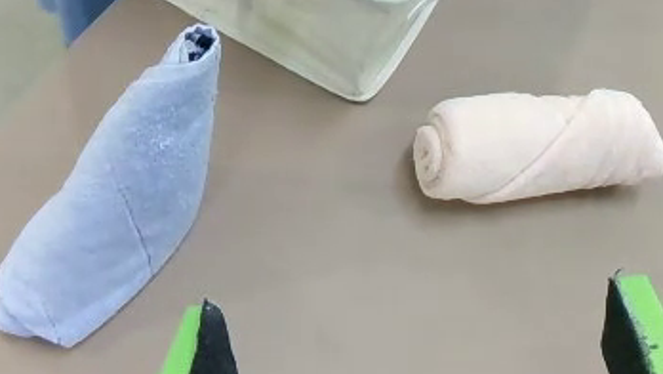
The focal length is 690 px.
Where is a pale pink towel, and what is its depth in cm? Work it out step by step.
Location: (492, 147)
Opposite edges: (534, 95), (545, 194)
Apparent size = sqrt((545 - 534)**2 + (194 - 95)**2) = 100 px
Physical size ~ 8.5 cm
Distance from the camera = focal length * physical size / apparent size = 690 * 8.5 / 100 = 58.6 cm
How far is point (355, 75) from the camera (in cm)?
59.4
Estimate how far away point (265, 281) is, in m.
0.524
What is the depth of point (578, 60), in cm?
70.8
